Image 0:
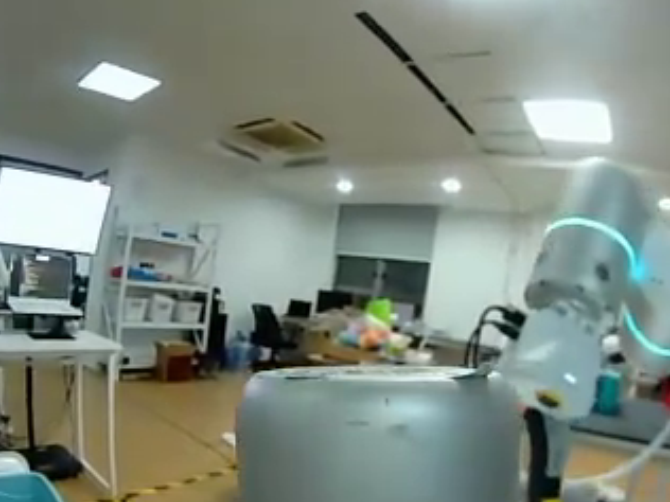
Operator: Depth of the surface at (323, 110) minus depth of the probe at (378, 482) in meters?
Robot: 3.66
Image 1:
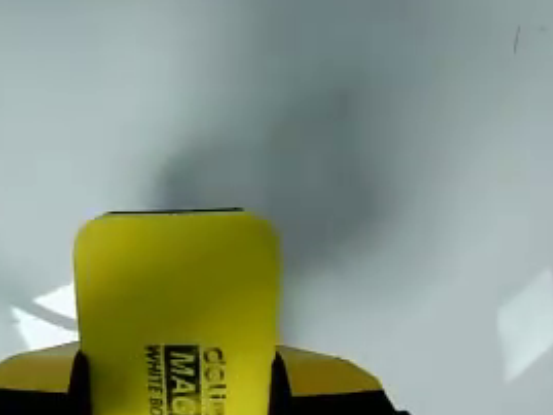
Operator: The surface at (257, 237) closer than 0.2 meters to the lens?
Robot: yes
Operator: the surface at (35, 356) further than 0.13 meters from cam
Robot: no
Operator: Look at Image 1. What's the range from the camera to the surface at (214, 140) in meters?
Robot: 0.17
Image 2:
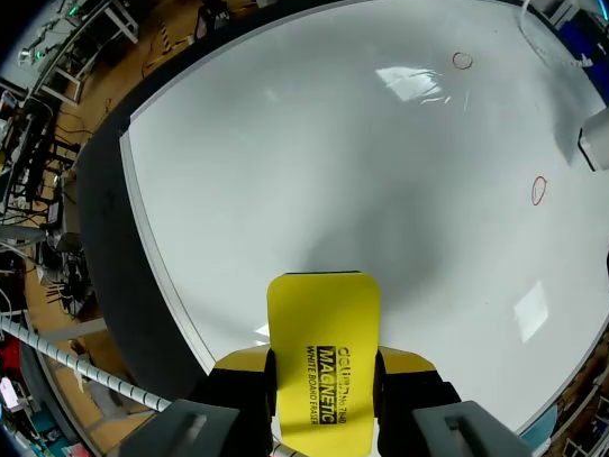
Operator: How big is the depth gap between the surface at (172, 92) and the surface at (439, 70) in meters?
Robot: 0.04
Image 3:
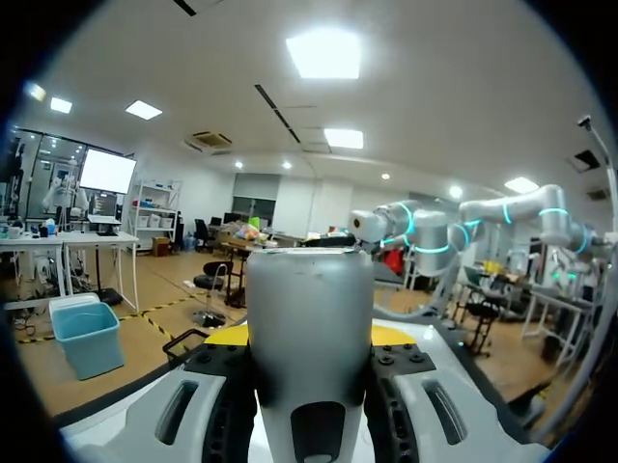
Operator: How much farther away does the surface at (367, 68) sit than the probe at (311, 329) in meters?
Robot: 1.34
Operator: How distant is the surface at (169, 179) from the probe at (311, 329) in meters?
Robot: 5.30
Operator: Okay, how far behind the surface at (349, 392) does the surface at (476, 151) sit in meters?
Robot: 2.11
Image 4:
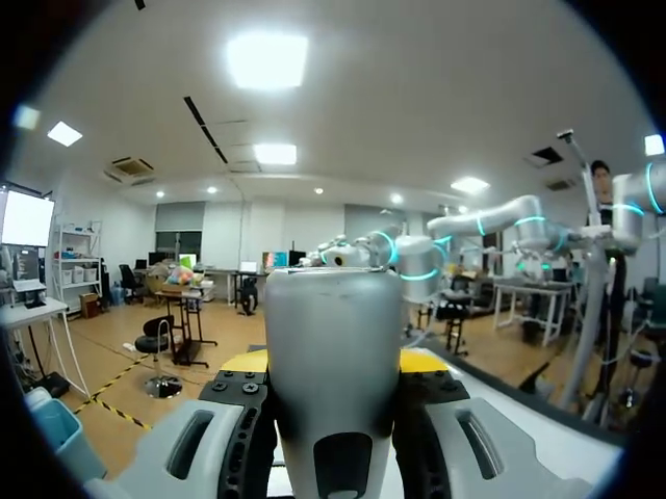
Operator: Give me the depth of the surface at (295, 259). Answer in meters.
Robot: 4.61
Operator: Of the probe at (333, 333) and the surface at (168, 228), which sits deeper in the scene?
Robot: surface at (168, 228)
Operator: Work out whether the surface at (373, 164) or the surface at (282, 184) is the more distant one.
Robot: surface at (282, 184)
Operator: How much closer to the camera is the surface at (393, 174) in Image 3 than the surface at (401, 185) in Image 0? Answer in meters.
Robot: 0.99
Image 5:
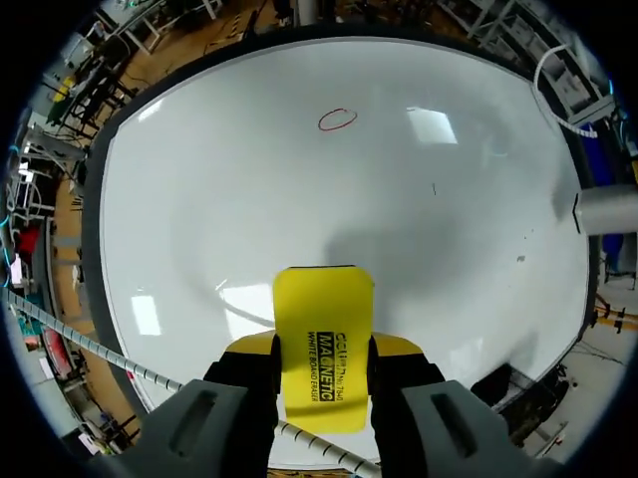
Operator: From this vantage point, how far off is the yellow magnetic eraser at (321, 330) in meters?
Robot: 0.09
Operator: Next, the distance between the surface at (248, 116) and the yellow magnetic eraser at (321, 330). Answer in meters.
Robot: 0.21
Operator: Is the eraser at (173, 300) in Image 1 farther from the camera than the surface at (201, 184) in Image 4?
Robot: no
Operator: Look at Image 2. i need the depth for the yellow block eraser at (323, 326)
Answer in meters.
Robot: 0.09
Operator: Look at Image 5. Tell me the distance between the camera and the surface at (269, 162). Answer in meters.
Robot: 0.18
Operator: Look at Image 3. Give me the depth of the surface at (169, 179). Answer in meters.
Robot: 3.84
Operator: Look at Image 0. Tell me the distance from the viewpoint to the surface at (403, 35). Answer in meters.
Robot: 2.43
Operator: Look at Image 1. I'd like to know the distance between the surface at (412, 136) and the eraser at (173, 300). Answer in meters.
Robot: 0.14
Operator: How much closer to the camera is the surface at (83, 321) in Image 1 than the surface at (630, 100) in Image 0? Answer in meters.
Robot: 2.29
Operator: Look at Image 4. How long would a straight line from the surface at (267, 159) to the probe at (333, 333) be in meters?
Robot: 3.52
